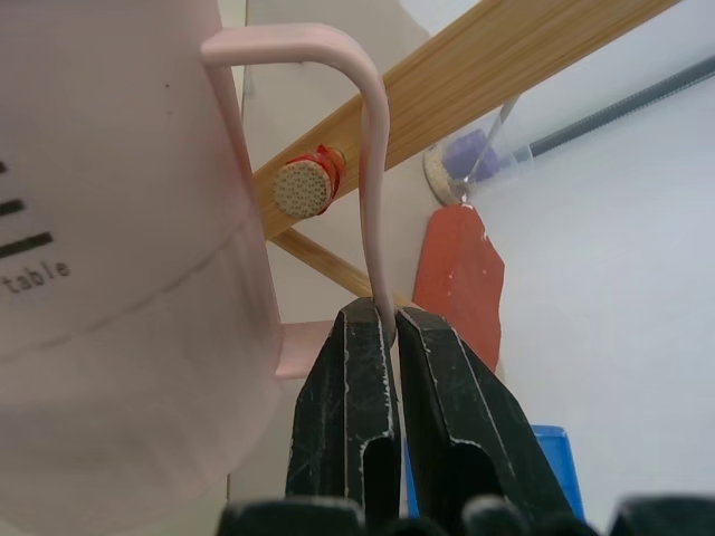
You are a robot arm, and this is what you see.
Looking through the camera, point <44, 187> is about 3 inches away.
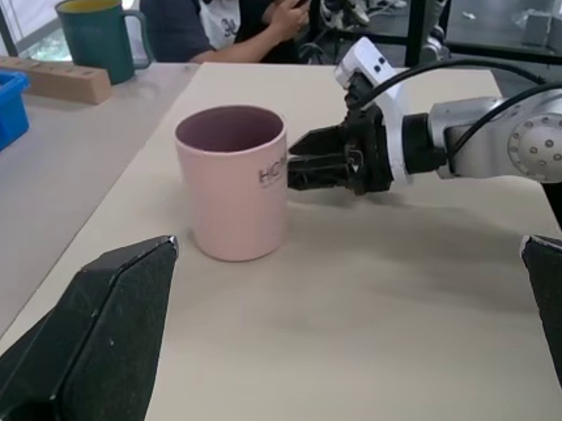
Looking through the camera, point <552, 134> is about 14 inches away.
